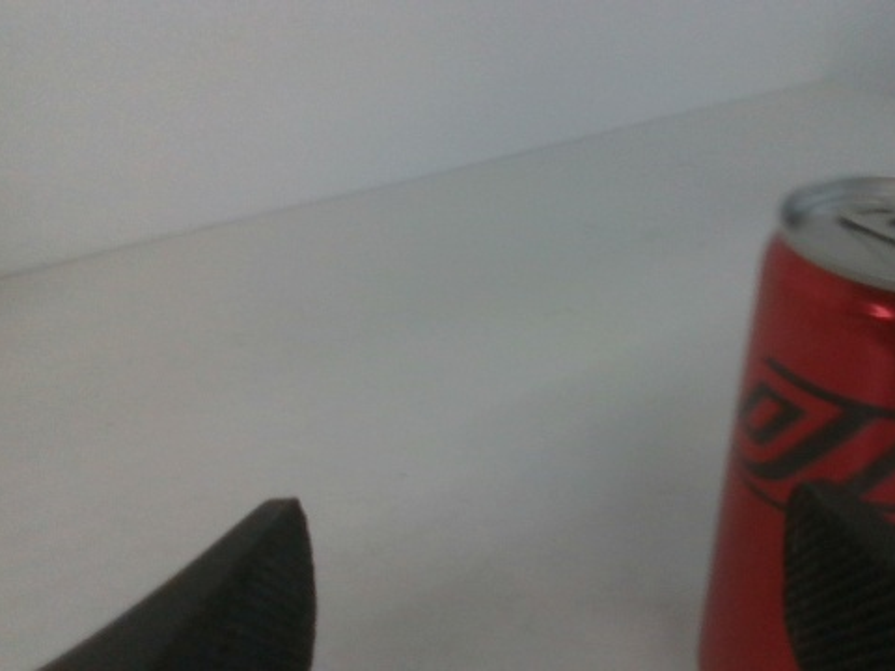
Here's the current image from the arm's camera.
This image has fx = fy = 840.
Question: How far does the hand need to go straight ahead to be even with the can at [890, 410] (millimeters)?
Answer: 48mm.

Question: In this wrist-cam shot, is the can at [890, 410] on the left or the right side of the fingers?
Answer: Right.

